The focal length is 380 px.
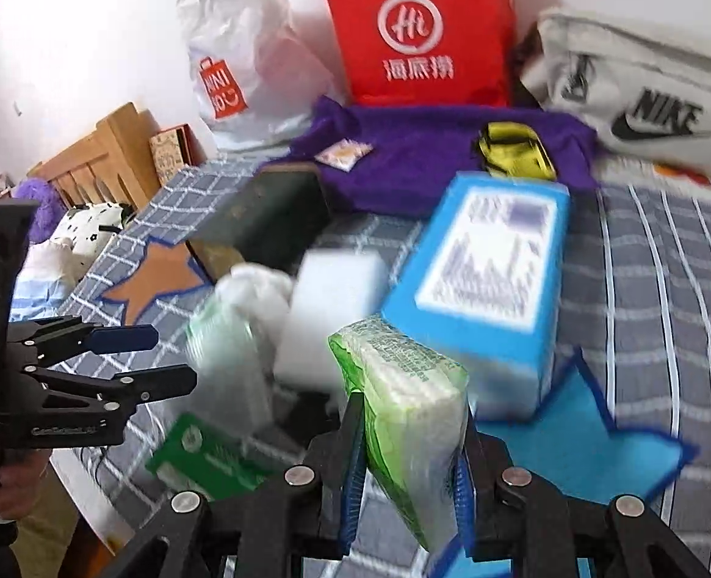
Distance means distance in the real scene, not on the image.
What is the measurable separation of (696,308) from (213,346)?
0.355 meters

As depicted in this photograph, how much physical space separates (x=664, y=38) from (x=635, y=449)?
0.446 metres

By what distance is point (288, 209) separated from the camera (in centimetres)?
31.5

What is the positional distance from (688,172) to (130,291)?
0.688m

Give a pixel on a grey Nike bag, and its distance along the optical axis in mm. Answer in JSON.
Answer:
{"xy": [657, 107], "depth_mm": 284}

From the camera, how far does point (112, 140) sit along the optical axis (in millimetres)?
827

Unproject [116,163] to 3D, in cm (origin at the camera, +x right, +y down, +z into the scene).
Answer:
(-71.3, -36.9, 89.9)

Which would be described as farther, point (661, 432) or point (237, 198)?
point (237, 198)

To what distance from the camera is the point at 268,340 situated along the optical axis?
237 millimetres

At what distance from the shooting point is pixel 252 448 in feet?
0.723

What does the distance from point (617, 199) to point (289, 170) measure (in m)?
0.319

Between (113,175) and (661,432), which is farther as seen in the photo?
(113,175)

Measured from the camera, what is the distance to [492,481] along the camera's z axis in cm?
7.3

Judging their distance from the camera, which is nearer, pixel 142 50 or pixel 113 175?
pixel 142 50

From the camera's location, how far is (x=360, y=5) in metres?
0.392

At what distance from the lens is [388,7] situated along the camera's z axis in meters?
0.378

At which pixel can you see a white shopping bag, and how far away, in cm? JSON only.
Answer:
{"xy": [236, 46], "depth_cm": 41.8}

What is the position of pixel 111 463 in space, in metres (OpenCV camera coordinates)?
(-0.201, 0.132, 0.230)

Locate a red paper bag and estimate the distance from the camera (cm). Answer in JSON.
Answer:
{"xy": [419, 34], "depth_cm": 39.0}

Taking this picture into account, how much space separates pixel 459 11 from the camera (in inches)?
13.63
